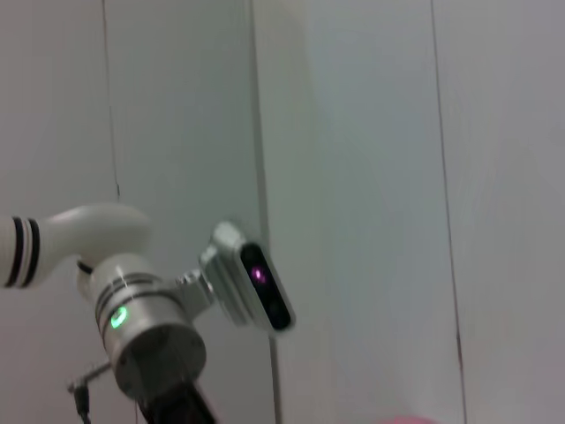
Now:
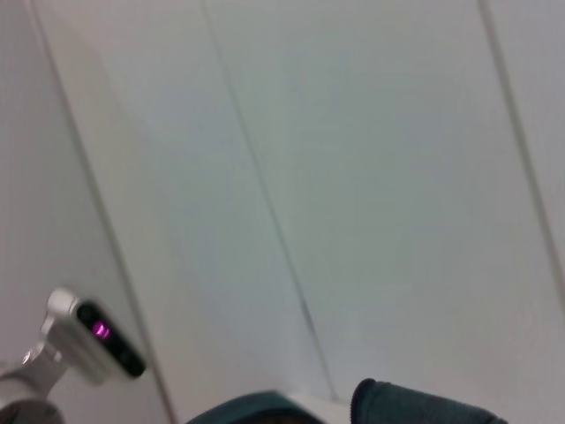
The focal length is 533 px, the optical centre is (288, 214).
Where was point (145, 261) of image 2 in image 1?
[291, 235]
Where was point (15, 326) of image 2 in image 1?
[160, 262]
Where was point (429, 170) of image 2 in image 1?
out of view
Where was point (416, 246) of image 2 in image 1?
out of view
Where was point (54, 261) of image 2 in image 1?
[208, 213]
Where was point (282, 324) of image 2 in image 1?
[426, 347]
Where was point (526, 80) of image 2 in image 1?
out of view
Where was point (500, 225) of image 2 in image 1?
out of view
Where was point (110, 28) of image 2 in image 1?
out of view
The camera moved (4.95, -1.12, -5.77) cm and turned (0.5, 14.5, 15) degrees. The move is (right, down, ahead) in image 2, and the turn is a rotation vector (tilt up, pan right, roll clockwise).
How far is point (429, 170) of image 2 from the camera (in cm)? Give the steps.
Match in image 1: out of view, so can't triangulate
Estimated depth ~ 49.8 cm
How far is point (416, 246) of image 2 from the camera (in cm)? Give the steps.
Match in image 1: out of view, so can't triangulate
Estimated depth ~ 54.0 cm
